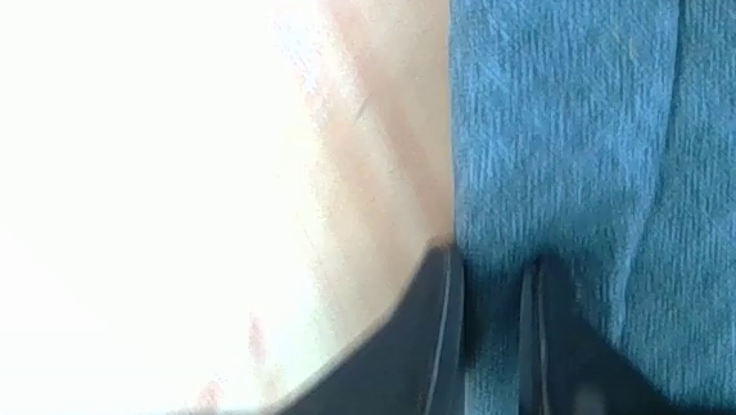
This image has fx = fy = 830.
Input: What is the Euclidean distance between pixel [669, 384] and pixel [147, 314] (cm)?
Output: 10.5 centimeters.
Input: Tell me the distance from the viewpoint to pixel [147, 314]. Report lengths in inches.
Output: 6.4 inches.
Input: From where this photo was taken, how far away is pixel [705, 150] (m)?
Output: 0.151 meters.
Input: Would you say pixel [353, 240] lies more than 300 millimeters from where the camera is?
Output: No.
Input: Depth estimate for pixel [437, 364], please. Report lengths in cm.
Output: 9.0 centimeters.
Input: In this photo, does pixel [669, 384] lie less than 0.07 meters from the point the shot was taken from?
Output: No.
